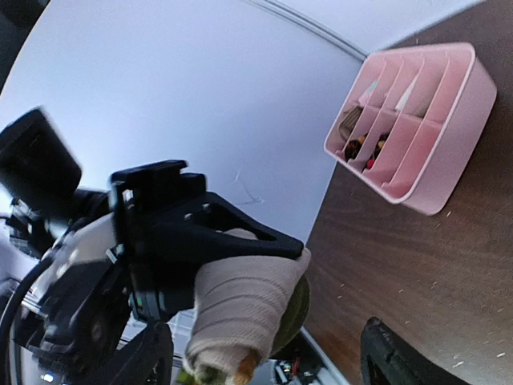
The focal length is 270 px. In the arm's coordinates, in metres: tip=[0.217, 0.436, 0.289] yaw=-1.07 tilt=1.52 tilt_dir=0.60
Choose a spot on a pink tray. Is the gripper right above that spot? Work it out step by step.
Pink tray: pixel (462, 104)
Going straight down, the gripper lands at: (264, 336)
Error right in the image ≈ 0.161 m
Error up in the image ≈ 0.219 m
Image right, in the arm's axes = (cos(yaw), sin(yaw)) = (cos(-1.07), sin(-1.07)) = (0.480, -0.877)
Image up, in the arm's axes = (-sin(yaw), cos(yaw)) = (0.877, 0.480)
Move = error right × image right + error up × image up = 0.161 × (0.480, -0.877) + 0.219 × (0.877, 0.480) = (0.269, -0.036) m
Target = tip + move = (0.217, 0.436) + (0.269, -0.036) = (0.486, 0.400) m
Distance to move = √(0.269² + (-0.036)²) = 0.271 m
Lined up (within 0.02 m)? 0.271 ≥ 0.02, so no
